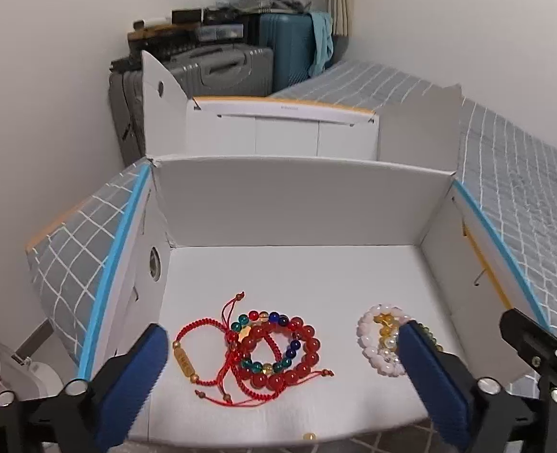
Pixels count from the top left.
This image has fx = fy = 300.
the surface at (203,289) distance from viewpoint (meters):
0.30
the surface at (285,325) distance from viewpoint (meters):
0.25
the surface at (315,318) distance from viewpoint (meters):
0.28
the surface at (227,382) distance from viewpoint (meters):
0.23
